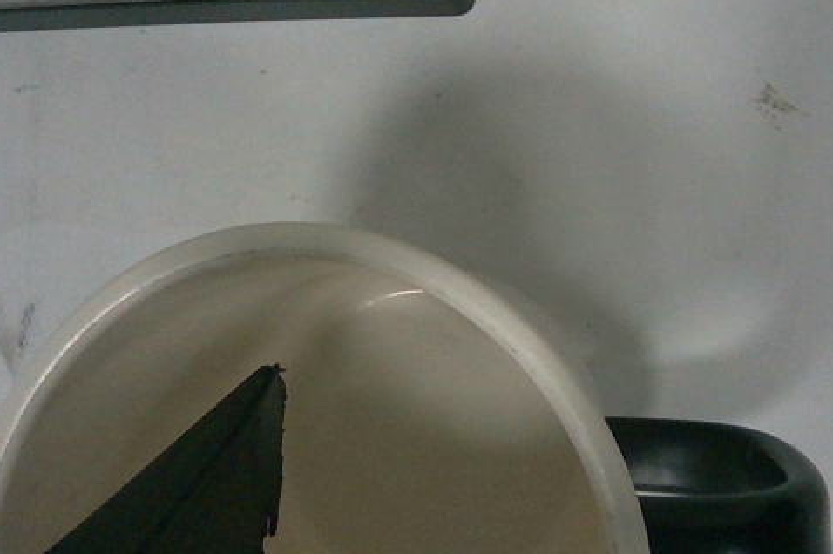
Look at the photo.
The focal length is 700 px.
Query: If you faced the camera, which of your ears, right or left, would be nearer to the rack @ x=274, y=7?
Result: right
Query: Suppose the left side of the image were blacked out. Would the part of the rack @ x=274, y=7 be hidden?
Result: yes
